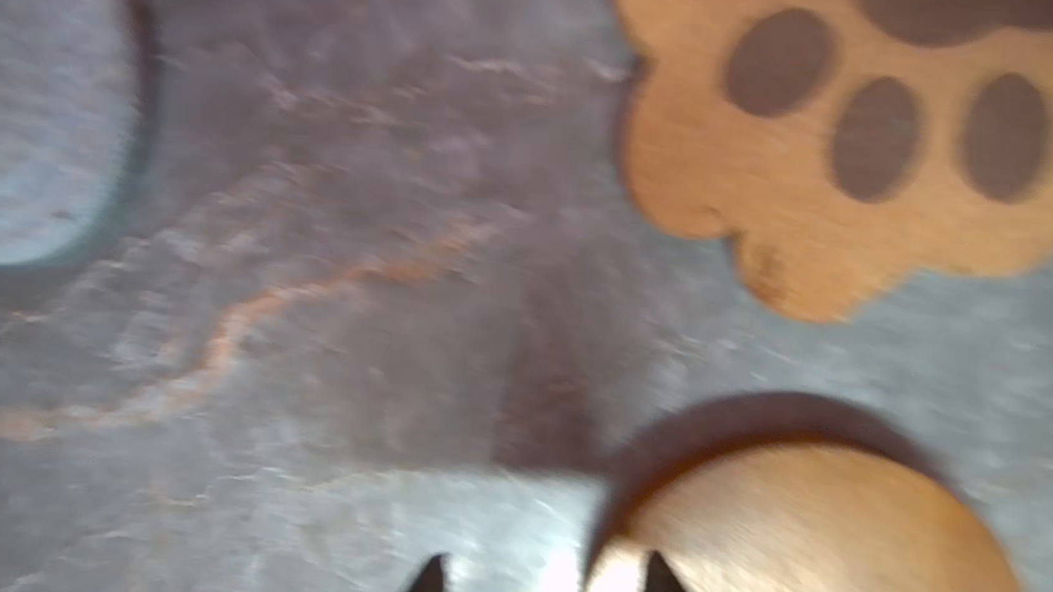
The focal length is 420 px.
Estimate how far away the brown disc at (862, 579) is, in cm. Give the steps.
Physical size ≈ 10.0 cm
Edge pixels: (588, 579), (1016, 579)
Apparent size = 1016 - 588 = 428 px
Depth = focal length · physical size / apparent size = 420 · 10.0 / 428 = 9.8 cm
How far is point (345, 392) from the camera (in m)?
0.12
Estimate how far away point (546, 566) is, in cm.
12.0
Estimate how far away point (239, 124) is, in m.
0.11
